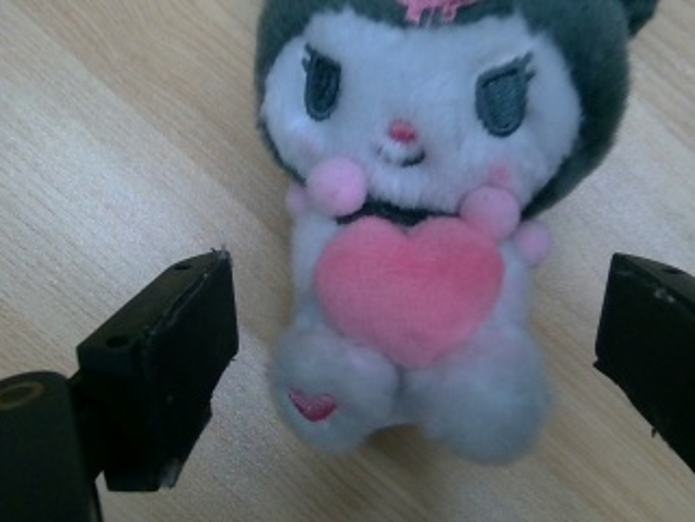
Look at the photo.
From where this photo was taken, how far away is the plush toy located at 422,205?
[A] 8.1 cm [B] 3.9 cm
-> A
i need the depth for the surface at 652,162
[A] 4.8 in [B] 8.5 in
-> A
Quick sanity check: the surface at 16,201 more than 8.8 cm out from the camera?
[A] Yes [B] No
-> A
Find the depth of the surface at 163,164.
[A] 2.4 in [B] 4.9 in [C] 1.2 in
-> B
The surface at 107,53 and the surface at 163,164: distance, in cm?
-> 3.1 cm
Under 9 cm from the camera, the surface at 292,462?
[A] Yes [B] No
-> B
